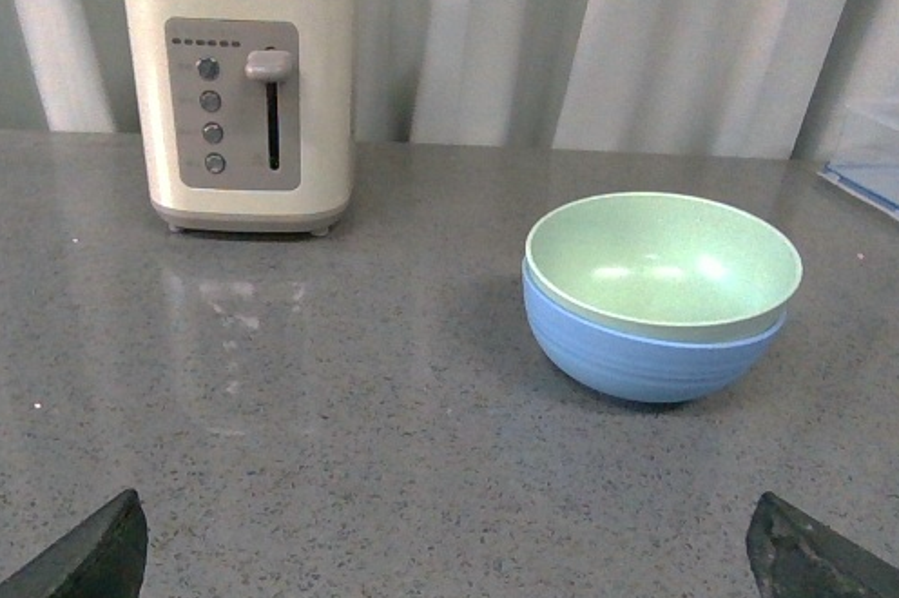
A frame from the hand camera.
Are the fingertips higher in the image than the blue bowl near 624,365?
No.

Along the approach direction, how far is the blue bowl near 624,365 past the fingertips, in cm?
22.6 cm forward.

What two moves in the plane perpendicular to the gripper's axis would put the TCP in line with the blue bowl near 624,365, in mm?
To line the gripper up with the blue bowl near 624,365 in its own frame, it should move 113 mm to the right and 105 mm down.

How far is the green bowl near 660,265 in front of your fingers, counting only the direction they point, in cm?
Still 33.2 cm.

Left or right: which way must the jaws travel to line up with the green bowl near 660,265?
Easy: right.

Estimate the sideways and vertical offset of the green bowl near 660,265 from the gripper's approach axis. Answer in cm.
Move the gripper 16.6 cm to the right and 9.7 cm down.

